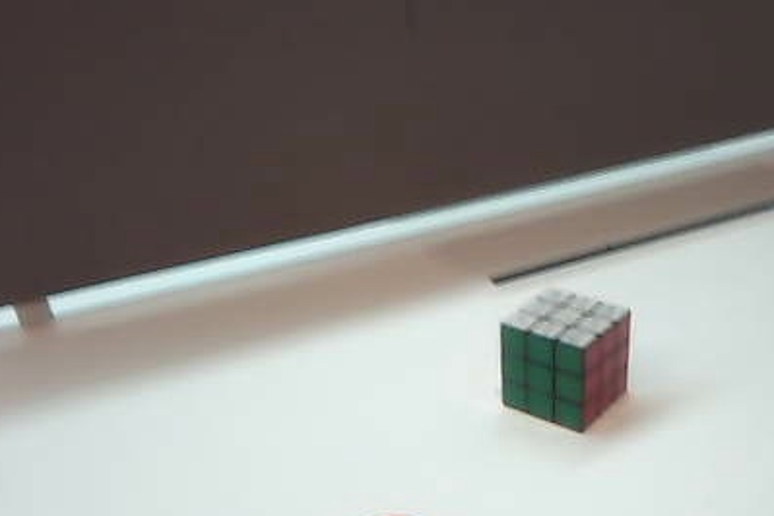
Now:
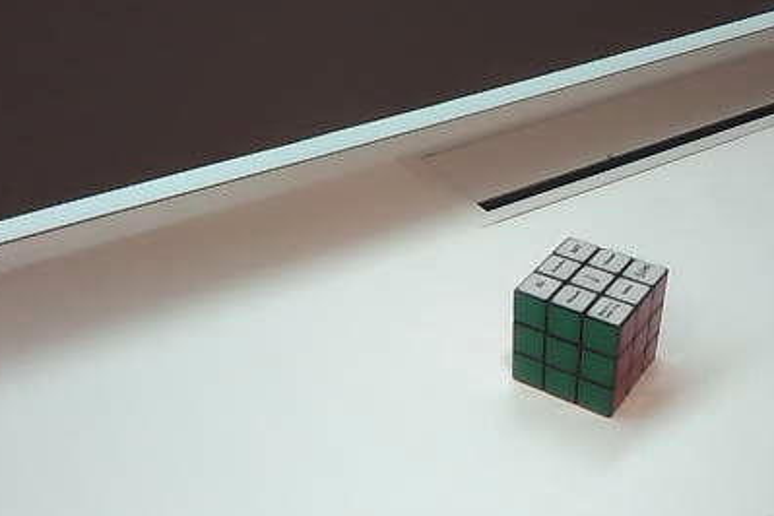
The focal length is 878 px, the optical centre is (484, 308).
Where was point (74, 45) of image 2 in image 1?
[162, 145]
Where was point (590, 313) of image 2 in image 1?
[561, 339]
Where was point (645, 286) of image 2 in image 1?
[609, 321]
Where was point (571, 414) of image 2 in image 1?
[549, 431]
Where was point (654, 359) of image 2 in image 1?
[625, 391]
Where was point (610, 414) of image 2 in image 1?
[582, 429]
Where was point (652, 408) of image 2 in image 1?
[622, 426]
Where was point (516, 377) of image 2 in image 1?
[506, 403]
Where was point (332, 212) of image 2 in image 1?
[364, 286]
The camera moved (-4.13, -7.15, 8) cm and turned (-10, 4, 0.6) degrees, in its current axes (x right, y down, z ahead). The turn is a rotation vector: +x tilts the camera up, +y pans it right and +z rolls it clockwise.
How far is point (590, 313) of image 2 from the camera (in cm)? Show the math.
In image 1: (561, 339)
Lens distortion: small
Without the rotation = (561, 339) rotated by (10, -4, -0.6) degrees = (499, 185)
Parallax in y = 185 − 313 = -128 px
Pixels from centre = 185 − 308 = -123 px
Depth = (focal length × move down − pixels from centre × move ahead) ÷ parallax = (878 × (-7.15) − (-123) × 8) ÷ (-128) = (-6277.7 − (-984)) ÷ (-128) = -5293.7 ÷ (-128) = 41.4 cm
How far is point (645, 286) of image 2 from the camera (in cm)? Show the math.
In image 1: (609, 321)
Lens distortion: small
Without the rotation = (609, 321) rotated by (10, -4, -0.6) degrees = (547, 166)
Parallax in y = 166 − 286 = -120 px
Pixels from centre = 166 − 308 = -142 px
Depth = (focal length × move down − pixels from centre × move ahead) ÷ parallax = (878 × (-7.15) − (-142) × 8) ÷ (-120) = (-6277.7 − (-1136)) ÷ (-120) = -5141.7 ÷ (-120) = 42.8 cm
